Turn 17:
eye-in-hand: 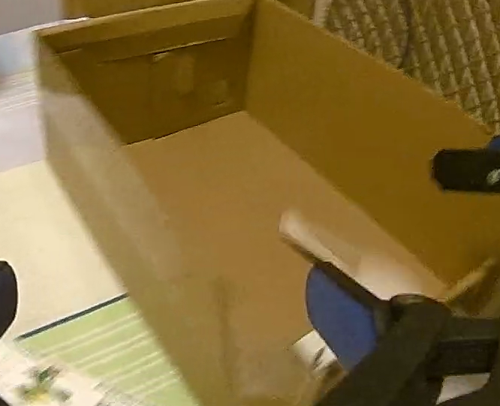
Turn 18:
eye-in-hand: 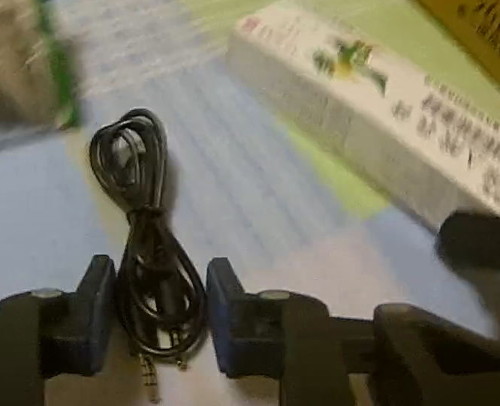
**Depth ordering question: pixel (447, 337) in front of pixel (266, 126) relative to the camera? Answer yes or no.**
yes

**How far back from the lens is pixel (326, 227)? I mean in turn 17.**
Its depth is about 45.8 cm.

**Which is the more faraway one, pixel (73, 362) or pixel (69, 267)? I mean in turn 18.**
Pixel (69, 267), by depth.

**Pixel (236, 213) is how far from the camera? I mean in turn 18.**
Its depth is about 20.1 cm.

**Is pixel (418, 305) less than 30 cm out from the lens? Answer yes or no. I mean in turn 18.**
yes

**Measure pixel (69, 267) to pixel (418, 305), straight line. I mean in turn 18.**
roughly 12.1 cm

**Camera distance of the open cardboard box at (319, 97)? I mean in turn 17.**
Maybe 47.2 cm.

